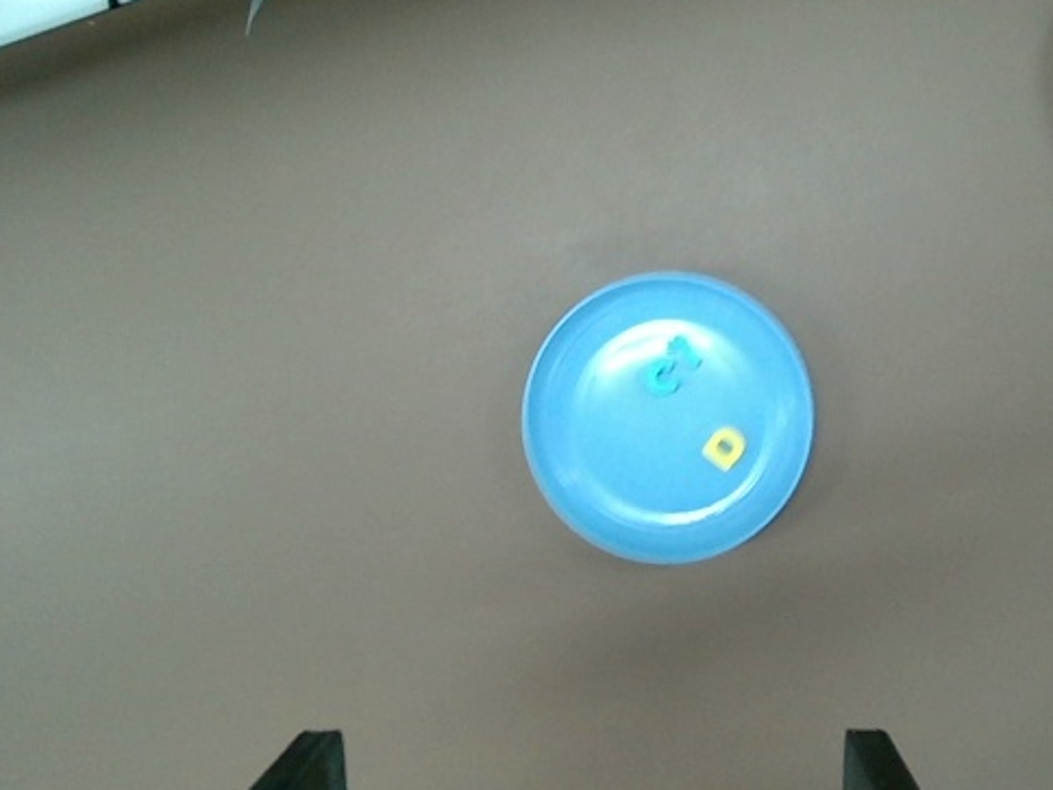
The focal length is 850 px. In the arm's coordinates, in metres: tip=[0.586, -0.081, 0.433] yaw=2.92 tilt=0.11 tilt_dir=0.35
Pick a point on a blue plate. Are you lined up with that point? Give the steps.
Blue plate: pixel (671, 392)
Going straight down, the gripper lands at: (695, 426)
Offset right in the image ≈ -0.017 m
Offset up in the image ≈ 0.024 m
Image right, in the arm's axes = (cos(yaw), sin(yaw)) = (cos(2.92), sin(2.92)) = (-0.976, 0.220)
Image up, in the arm's axes = (-sin(yaw), cos(yaw)) = (-0.220, -0.976)
Move = offset right * image right + offset up * image up = -0.017 * (-0.976, 0.220) + 0.024 * (-0.220, -0.976) = (0.011, -0.027) m
New position = tip + move = (0.586, -0.081) + (0.011, -0.027) = (0.597, -0.108) m
Length of the move = sqrt(0.011^2 + (-0.027)^2) = 0.029 m
Lined up (within 0.02 m)? 0.029 >= 0.02, so no
